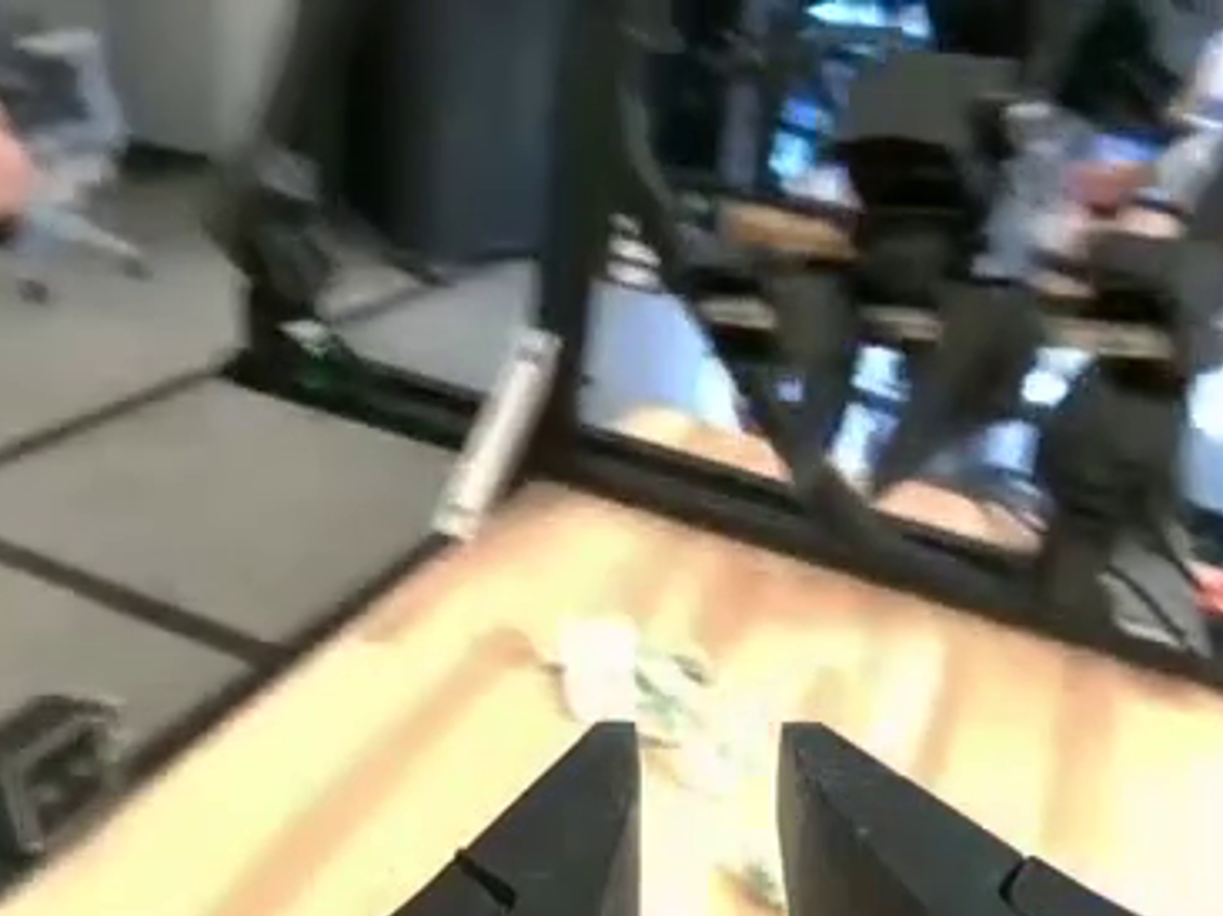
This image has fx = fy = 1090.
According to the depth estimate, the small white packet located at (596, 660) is 581 mm from the camera.
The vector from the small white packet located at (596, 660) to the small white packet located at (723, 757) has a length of 90 mm.
